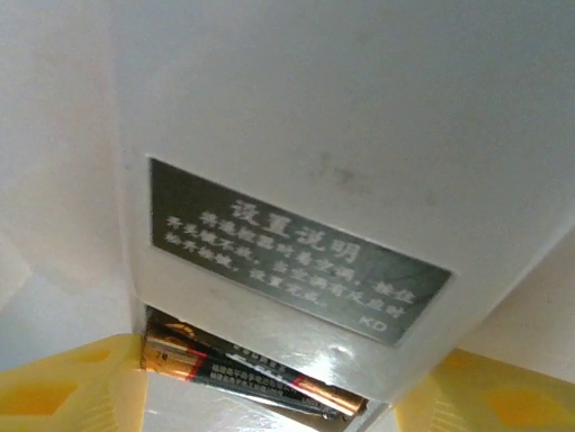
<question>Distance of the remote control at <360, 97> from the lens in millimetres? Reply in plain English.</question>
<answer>The distance between the lens and the remote control at <360, 97> is 40 millimetres.</answer>
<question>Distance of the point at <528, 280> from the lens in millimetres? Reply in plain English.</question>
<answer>The distance between the lens and the point at <528, 280> is 70 millimetres.</answer>
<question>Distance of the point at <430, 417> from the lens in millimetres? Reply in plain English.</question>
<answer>The distance between the lens and the point at <430, 417> is 76 millimetres.</answer>
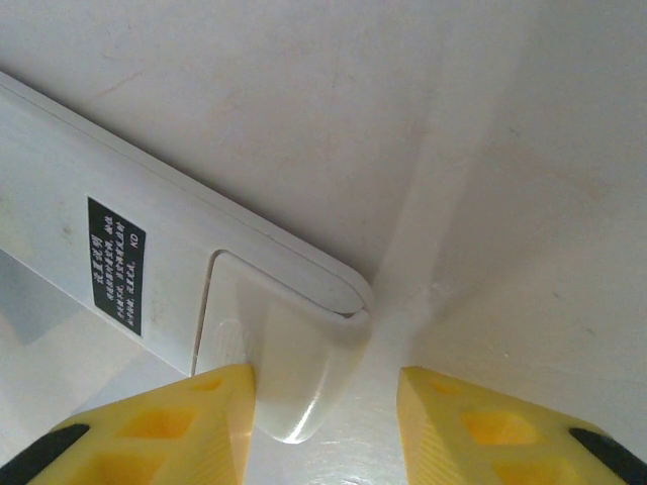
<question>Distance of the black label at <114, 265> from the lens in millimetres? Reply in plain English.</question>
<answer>The distance between the lens and the black label at <114, 265> is 96 millimetres.</answer>
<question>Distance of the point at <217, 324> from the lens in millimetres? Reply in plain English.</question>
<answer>The distance between the lens and the point at <217, 324> is 89 millimetres.</answer>
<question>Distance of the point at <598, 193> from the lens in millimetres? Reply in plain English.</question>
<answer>The distance between the lens and the point at <598, 193> is 62 millimetres.</answer>
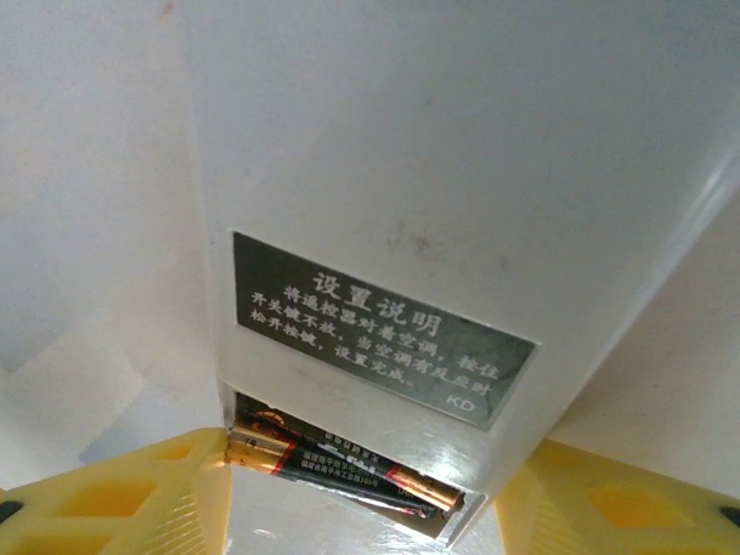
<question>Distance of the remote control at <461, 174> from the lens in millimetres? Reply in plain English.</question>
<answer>The distance between the lens and the remote control at <461, 174> is 45 millimetres.</answer>
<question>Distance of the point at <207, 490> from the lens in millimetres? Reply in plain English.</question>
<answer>The distance between the lens and the point at <207, 490> is 76 millimetres.</answer>
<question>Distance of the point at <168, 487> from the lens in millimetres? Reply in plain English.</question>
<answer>The distance between the lens and the point at <168, 487> is 67 millimetres.</answer>
